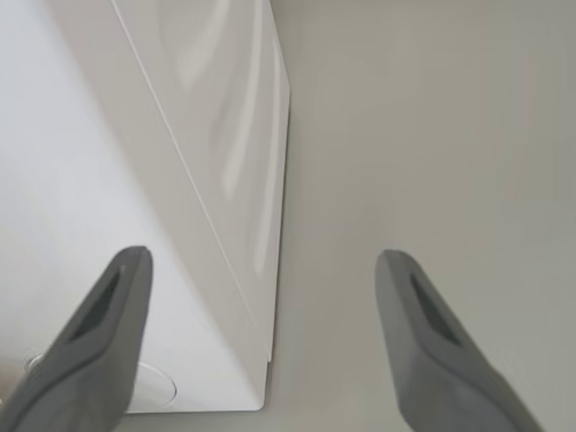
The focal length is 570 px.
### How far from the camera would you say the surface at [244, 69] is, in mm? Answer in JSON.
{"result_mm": 445}

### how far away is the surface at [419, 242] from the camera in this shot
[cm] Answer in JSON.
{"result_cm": 50.1}

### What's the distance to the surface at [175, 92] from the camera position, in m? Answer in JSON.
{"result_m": 0.287}

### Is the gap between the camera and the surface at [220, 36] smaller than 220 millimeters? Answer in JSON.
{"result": false}

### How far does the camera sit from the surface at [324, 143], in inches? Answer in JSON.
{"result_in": 24.1}

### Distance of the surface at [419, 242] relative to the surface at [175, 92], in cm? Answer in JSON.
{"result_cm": 28.8}

